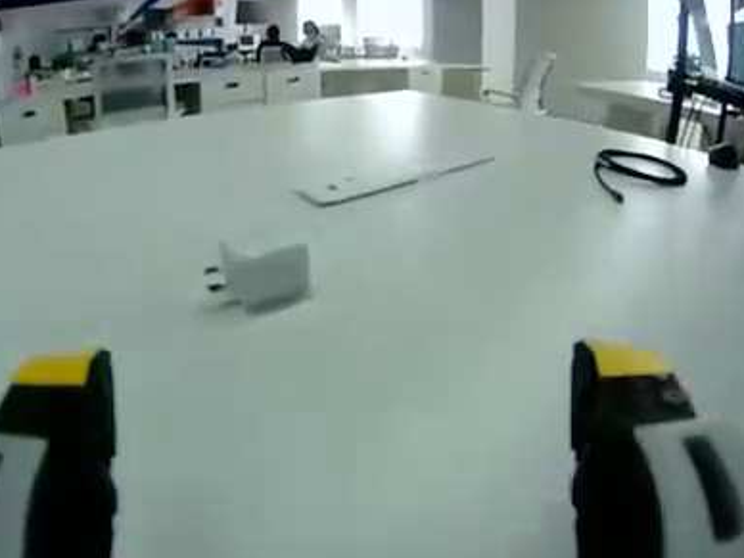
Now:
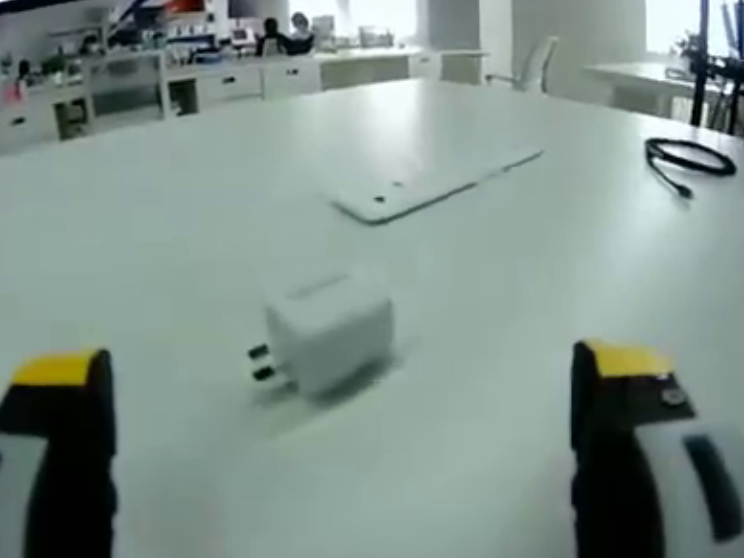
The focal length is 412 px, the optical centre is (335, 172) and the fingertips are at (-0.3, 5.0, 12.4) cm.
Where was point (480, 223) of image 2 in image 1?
[429, 218]
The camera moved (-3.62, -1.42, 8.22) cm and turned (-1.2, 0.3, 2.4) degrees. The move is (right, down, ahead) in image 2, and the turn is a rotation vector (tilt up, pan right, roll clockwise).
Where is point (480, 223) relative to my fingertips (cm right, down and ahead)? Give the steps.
In image 1: (429, 218)
Lens distortion: too large to triangulate
Estimated depth ~ 30.0 cm
Right of the camera ~ 11.1 cm
Down from the camera ~ 3.9 cm
From the fingertips = (right, down, depth) - fingertips = (11.1, 3.9, 30.0) - (-0.3, 5.0, 12.4) = (11.4, -1.1, 17.6) cm
Between the fingers? no
